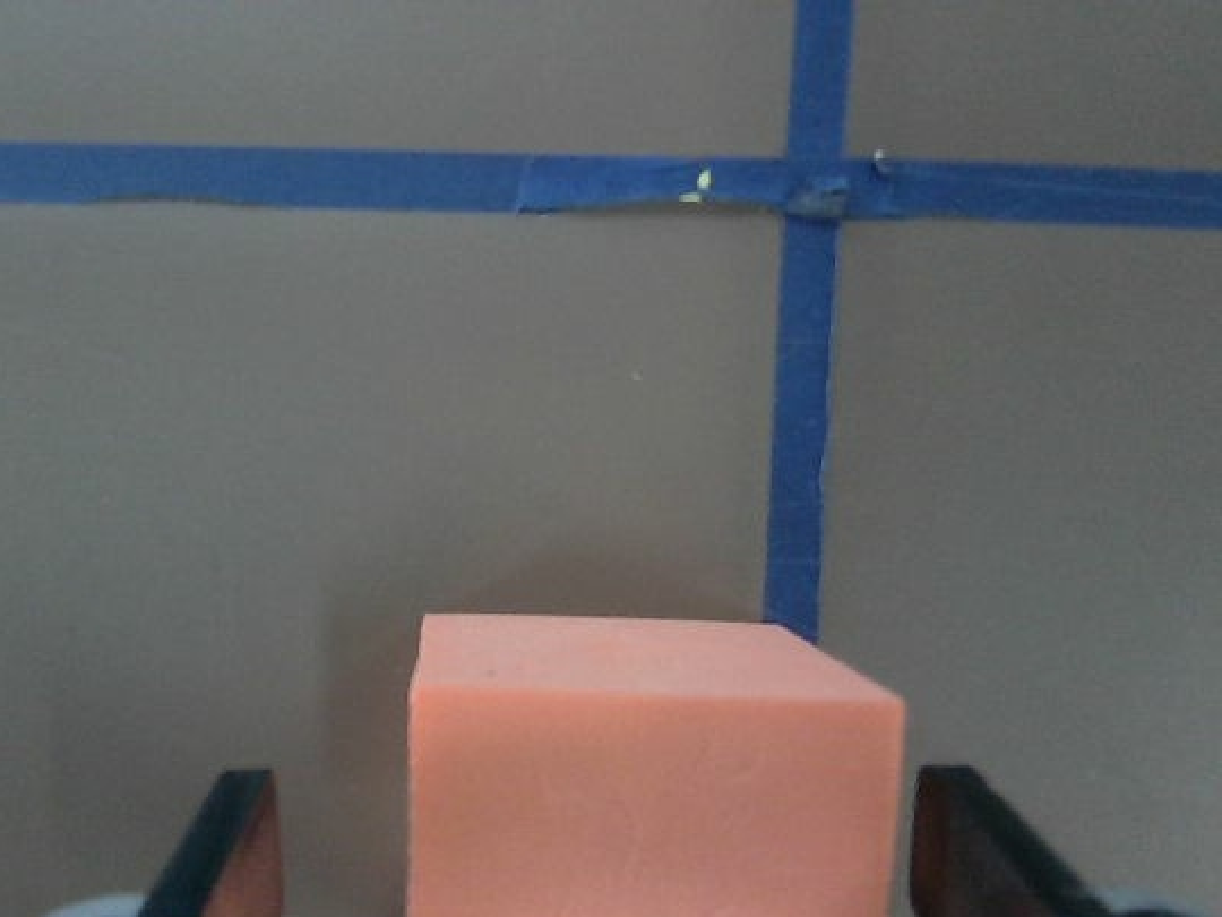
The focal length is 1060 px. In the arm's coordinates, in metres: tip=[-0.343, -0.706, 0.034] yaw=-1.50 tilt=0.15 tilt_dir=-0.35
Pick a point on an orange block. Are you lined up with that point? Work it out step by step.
Orange block: at (657, 802)
Where the gripper would land: (592, 796)
Offset right in the image ≈ 0.005 m
Offset up in the image ≈ 0.009 m
Image right, in the arm's axes = (cos(yaw), sin(yaw)) = (cos(-1.50), sin(-1.50)) = (0.071, -0.997)
Image up, in the arm's axes = (-sin(yaw), cos(yaw)) = (0.997, 0.071)
Move = offset right * image right + offset up * image up = 0.005 * (0.071, -0.997) + 0.009 * (0.997, 0.071) = (0.009, -0.004) m
New position = tip + move = (-0.343, -0.706) + (0.009, -0.004) = (-0.334, -0.710) m
Length of the move = sqrt(0.009^2 + (-0.004)^2) = 0.010 m
Lined up (within 0.02 m)? 0.010 < 0.02, so yes
